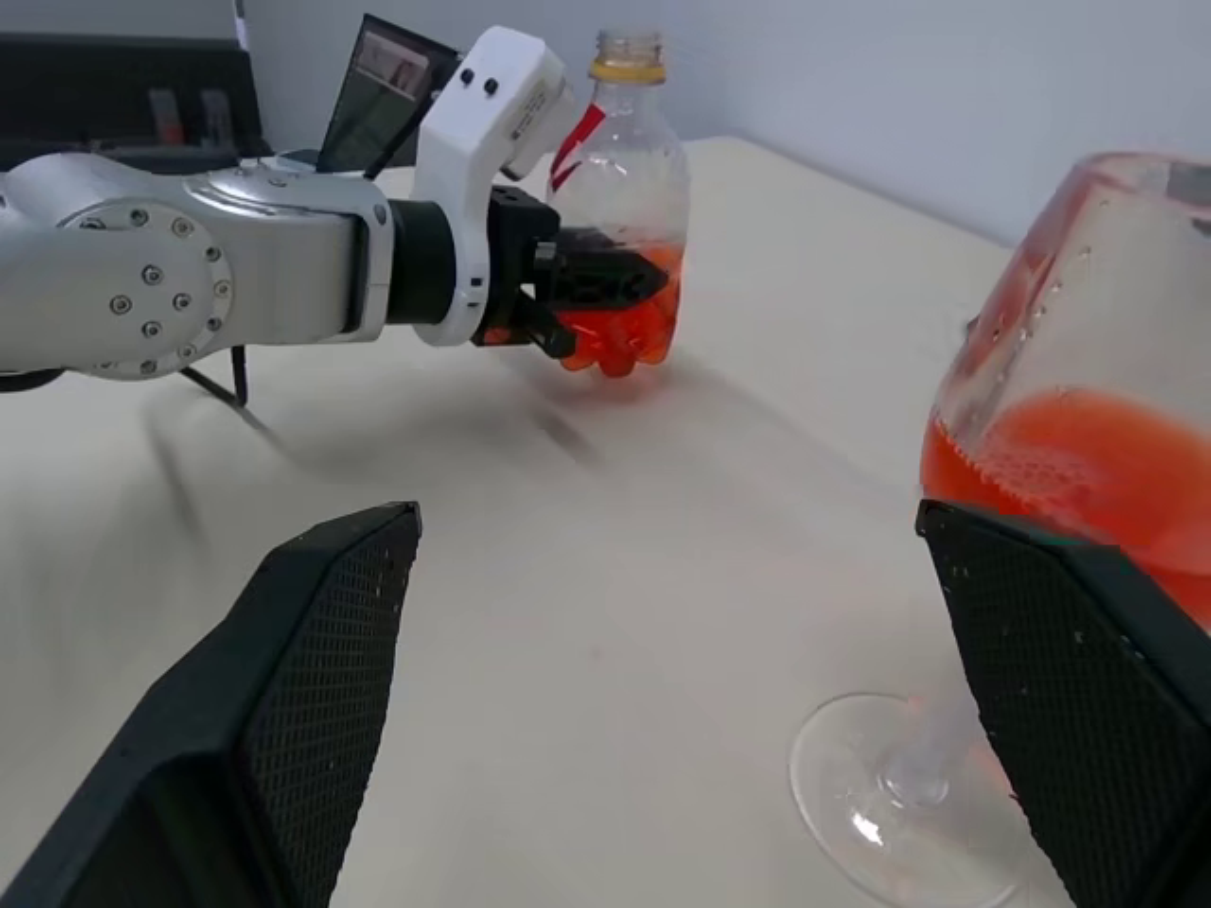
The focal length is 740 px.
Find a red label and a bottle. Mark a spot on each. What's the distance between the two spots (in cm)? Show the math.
Red label: at (595, 114), depth ≈ 28.5 cm
Bottle: at (619, 171), depth ≈ 29.2 cm
Offset across the image ≈ 2.2 cm
Depth offset = 29.2 - 28.5 = 0.7 cm
Distance = √(offset across the image² + depth offset²) = √(2.2² + 0.7²) = 2.3 cm
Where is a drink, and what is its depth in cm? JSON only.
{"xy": [1149, 477], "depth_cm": 12.7}
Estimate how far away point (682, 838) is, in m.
0.185
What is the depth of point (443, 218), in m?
0.269
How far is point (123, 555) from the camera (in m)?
0.245
